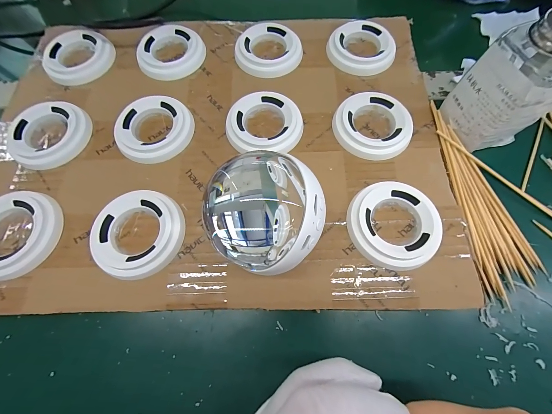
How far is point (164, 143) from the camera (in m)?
0.232
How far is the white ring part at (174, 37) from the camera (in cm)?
27.5
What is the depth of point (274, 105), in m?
0.234
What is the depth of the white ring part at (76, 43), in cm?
27.8
